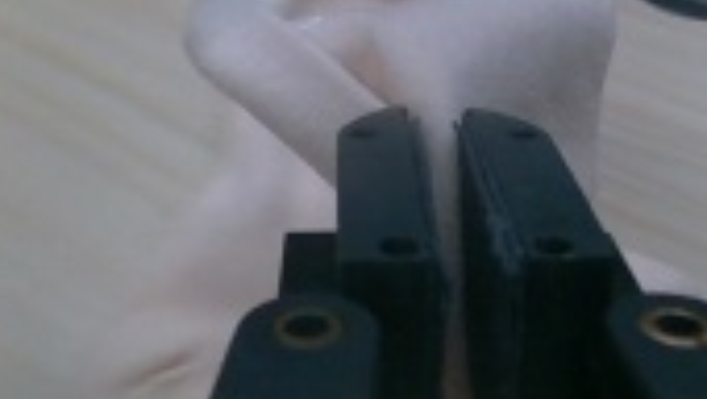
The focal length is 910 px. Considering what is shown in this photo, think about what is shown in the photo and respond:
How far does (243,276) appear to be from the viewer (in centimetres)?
23.6

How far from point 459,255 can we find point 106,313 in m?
0.153

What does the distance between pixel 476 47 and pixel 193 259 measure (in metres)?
0.136

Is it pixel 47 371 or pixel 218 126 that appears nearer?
pixel 47 371

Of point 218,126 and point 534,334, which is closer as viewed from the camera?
point 534,334

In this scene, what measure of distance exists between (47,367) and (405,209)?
6.45 inches

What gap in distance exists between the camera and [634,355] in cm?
6.9

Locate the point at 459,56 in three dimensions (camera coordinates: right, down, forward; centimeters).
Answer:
(1.4, -1.9, 12.1)

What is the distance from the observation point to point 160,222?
0.811ft

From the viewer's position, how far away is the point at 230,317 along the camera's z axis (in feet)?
0.754

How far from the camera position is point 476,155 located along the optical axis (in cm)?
9.6

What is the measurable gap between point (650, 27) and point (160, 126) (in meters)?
0.161

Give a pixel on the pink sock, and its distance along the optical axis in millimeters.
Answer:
(455, 39), 123 millimeters

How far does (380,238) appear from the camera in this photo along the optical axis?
0.080m

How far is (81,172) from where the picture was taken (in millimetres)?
258

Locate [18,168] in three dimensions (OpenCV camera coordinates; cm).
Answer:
(-9.6, -0.9, 25.9)

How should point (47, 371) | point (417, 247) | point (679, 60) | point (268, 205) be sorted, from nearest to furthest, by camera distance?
point (417, 247)
point (47, 371)
point (268, 205)
point (679, 60)

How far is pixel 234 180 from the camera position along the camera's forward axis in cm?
25.4
